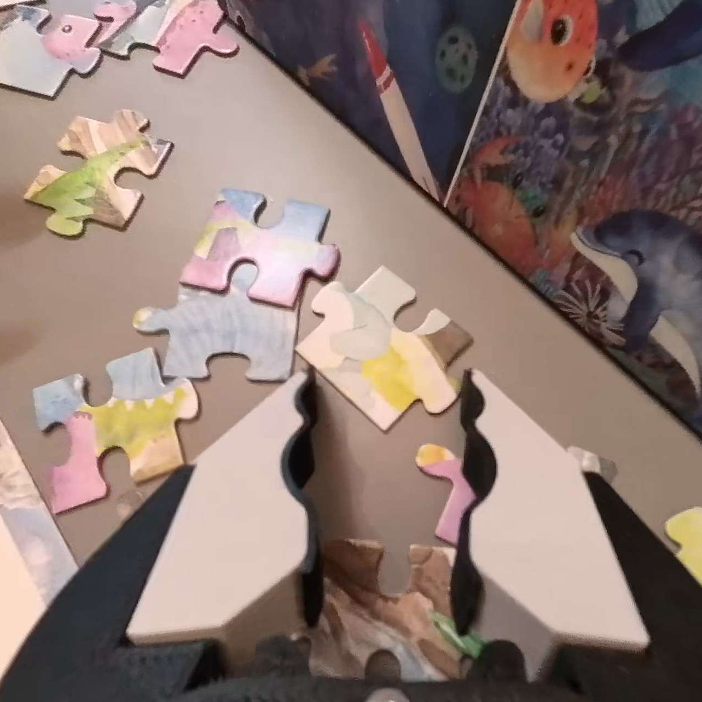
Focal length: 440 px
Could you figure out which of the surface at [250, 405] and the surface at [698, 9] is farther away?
surface at [250, 405]
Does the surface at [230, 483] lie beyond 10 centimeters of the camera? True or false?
False.
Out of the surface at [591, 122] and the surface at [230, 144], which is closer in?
surface at [591, 122]
